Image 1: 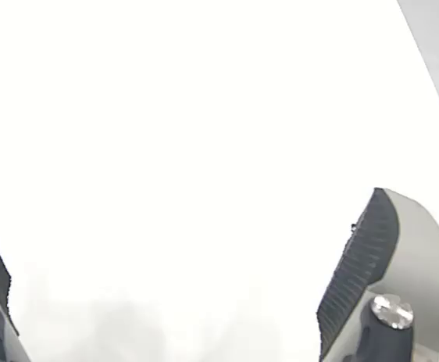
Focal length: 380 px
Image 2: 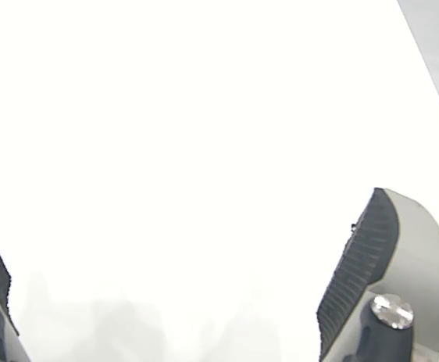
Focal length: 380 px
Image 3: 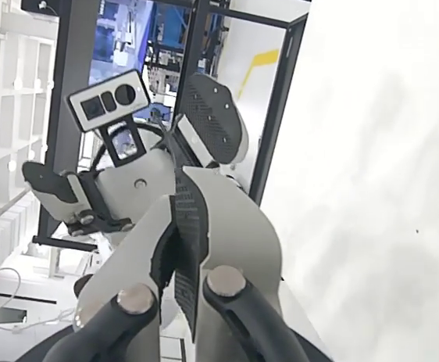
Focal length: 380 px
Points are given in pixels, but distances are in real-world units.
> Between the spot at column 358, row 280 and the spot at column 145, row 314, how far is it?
Roughly 33.6 centimetres in a straight line.
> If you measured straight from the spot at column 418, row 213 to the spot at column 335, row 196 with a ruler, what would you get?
Around 12.8 centimetres, point to point.
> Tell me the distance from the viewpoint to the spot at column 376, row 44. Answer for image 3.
The spot at column 376, row 44 sits about 40.3 centimetres away.
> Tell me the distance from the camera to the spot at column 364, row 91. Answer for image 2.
Depth: 31.8 centimetres.
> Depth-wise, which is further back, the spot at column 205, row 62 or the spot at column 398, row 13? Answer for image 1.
The spot at column 398, row 13 is the more distant one.
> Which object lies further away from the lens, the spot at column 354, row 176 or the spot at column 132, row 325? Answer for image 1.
The spot at column 354, row 176 is more distant.
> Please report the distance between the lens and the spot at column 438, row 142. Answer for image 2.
The depth is 30.5 centimetres.
